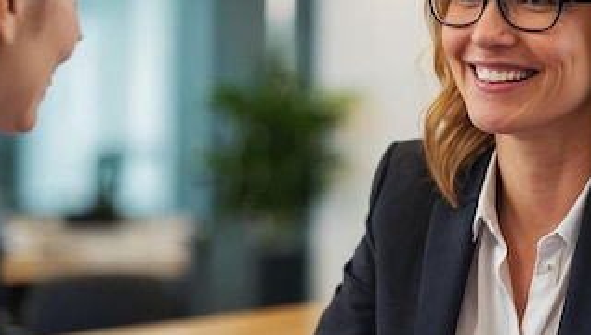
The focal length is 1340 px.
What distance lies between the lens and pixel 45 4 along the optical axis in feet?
4.47

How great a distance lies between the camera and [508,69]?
200 cm

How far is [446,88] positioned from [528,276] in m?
0.35

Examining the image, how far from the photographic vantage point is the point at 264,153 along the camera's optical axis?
26.7 feet

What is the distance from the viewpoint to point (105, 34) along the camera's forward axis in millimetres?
8800

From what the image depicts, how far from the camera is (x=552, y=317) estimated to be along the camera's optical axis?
1999 millimetres

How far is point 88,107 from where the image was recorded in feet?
28.5

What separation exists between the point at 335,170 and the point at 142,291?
412 centimetres

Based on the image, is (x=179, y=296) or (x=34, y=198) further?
(x=34, y=198)

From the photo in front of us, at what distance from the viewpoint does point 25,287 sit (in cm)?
633

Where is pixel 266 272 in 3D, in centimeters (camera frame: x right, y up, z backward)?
(-19, -70, -903)

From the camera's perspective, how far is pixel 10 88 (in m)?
1.37

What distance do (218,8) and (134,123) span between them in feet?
3.37

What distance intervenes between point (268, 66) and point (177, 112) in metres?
0.77

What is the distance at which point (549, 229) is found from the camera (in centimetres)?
206

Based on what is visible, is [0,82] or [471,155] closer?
[0,82]

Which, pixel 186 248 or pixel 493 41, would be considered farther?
pixel 186 248

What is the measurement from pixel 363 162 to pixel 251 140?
80 cm

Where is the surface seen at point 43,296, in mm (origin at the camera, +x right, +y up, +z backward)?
(-732, -376, -3877)

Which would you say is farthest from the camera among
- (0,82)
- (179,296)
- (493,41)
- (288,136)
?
(288,136)

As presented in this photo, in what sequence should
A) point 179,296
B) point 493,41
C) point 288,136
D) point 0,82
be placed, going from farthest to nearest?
point 288,136, point 179,296, point 493,41, point 0,82

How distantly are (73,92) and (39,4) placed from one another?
289 inches

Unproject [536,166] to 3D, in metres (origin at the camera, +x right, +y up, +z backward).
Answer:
(0.36, 0.00, -2.07)
